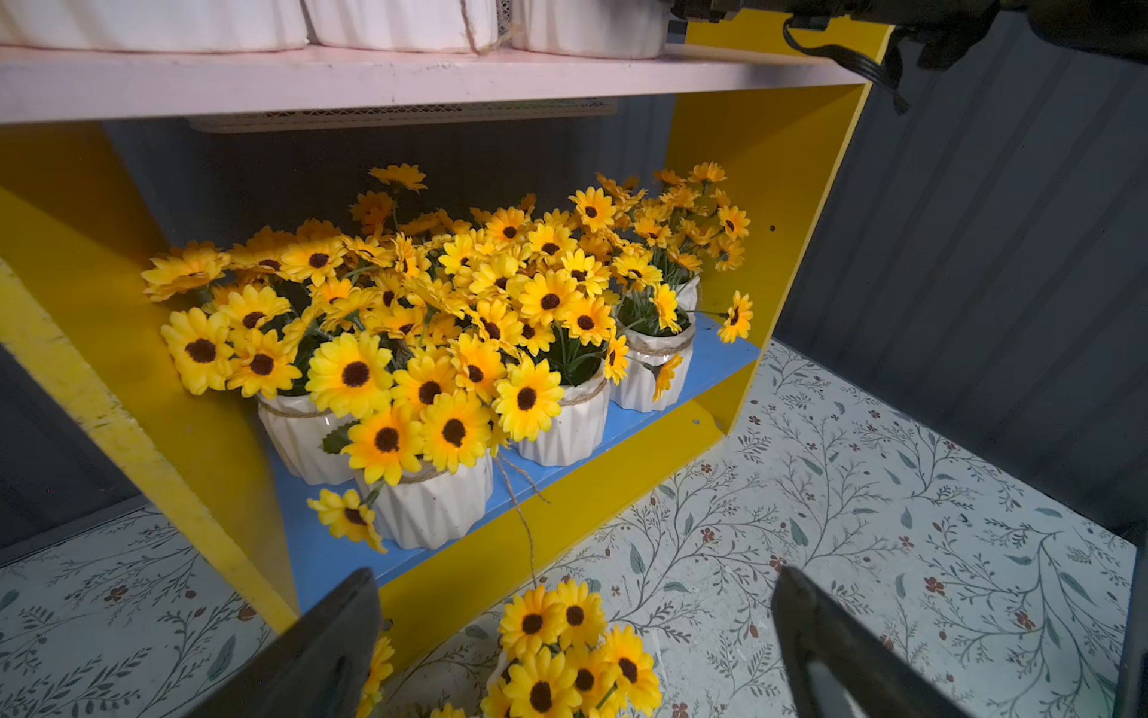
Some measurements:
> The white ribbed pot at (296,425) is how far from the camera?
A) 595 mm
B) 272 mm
B)
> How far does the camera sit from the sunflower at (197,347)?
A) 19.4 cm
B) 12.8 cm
A)
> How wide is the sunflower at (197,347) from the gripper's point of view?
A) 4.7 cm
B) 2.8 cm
B)
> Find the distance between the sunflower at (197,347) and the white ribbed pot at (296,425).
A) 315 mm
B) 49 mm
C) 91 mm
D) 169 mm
C)
